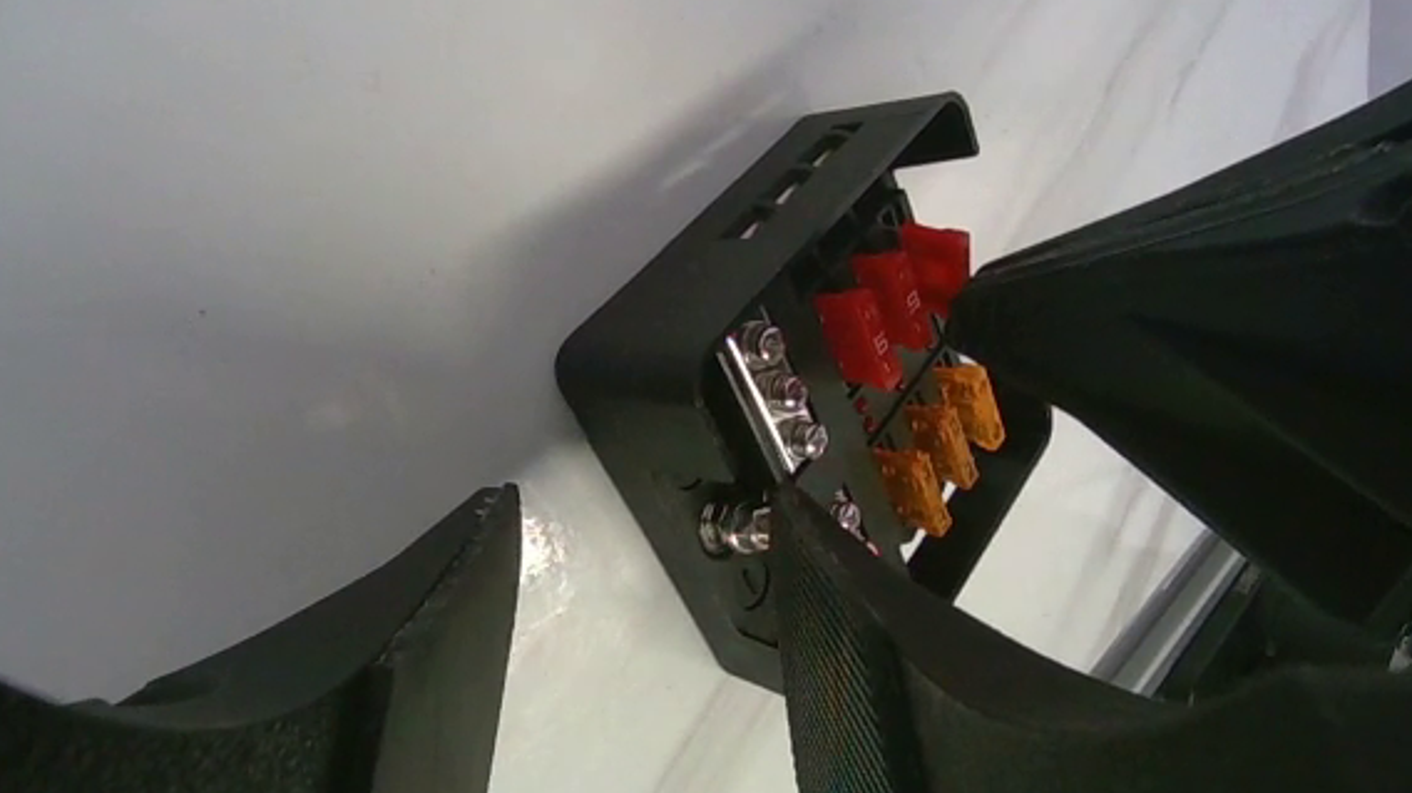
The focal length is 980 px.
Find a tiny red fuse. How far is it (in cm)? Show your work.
Location: (938, 252)
Opposite edges: (934, 229), (934, 311)
Size in pixels = 311 - 229 = 82 px
Real size ≈ 1.5 cm
Depth = focal length × real size / size in pixels = 980 × 1.5 / 82 = 17.9 cm
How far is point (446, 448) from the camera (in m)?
0.149
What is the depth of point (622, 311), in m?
0.160
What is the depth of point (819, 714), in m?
0.109
